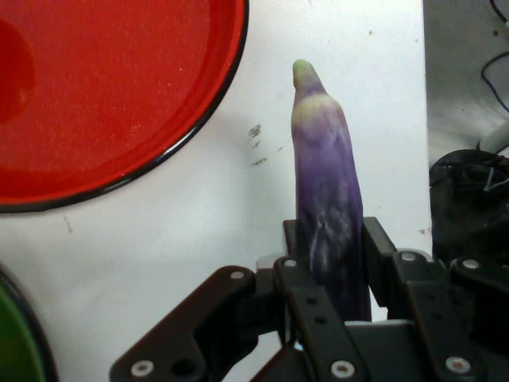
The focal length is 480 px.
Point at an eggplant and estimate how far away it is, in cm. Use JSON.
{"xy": [325, 199], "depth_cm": 18.6}
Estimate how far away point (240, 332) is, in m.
0.144
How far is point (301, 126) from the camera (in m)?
0.197
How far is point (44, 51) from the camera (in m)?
0.297
